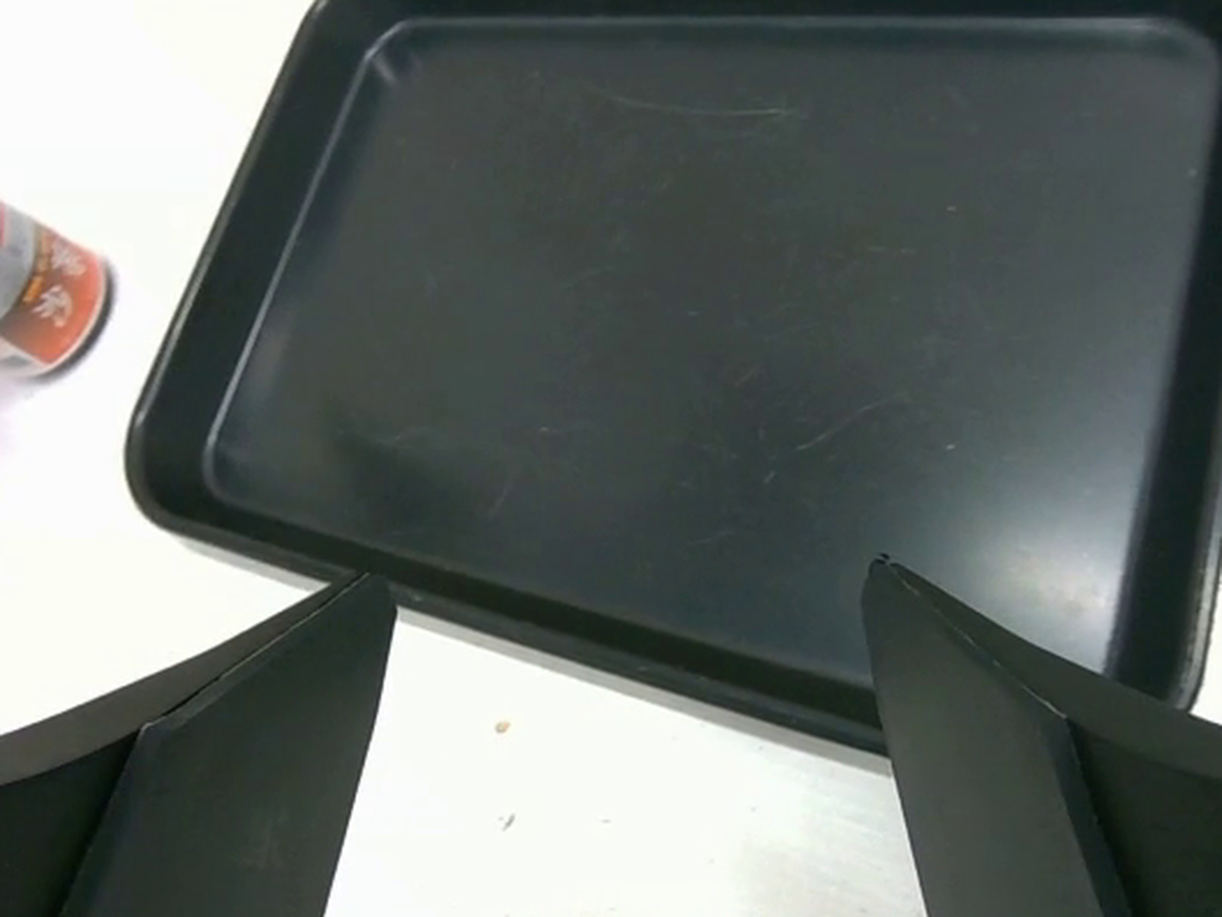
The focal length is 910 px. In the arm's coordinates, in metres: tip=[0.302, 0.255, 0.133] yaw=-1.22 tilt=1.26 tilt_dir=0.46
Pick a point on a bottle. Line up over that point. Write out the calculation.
Bottle: at (8, 292)
Spot straight below the gripper: (777, 678)
Offset right in the picture ~ -0.278 m
Offset up in the picture ~ 0.155 m
Picture right, in the arm's axes = (cos(yaw), sin(yaw)) = (cos(-1.22), sin(-1.22)) = (0.344, -0.939)
Picture up, in the arm's axes = (-sin(yaw), cos(yaw)) = (0.939, 0.344)
Move = offset right * picture right + offset up * picture up = -0.278 * (0.344, -0.939) + 0.155 * (0.939, 0.344) = (0.050, 0.314) m
Goal = tip + move = (0.302, 0.255) + (0.050, 0.314) = (0.352, 0.569) m
Length of the move = sqrt(0.050**2 + 0.314**2) = 0.318 m
Lined up to begin with (within 0.02 m)? 0.318 >= 0.02, so no
